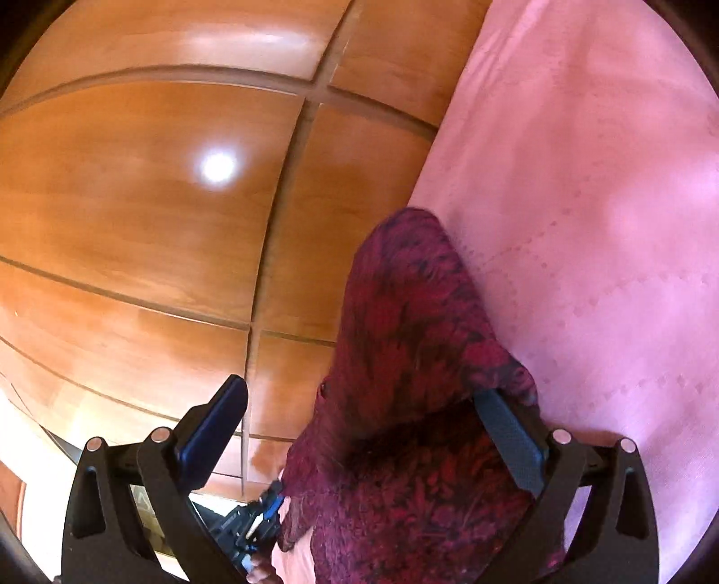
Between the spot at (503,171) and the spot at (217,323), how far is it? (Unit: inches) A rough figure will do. 19in
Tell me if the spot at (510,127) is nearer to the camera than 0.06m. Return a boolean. false
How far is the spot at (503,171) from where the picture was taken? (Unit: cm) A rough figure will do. 14cm
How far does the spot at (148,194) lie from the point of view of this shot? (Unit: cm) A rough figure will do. 31cm
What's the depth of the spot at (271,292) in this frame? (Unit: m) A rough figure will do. 0.42m
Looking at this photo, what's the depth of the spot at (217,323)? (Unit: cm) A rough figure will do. 45cm
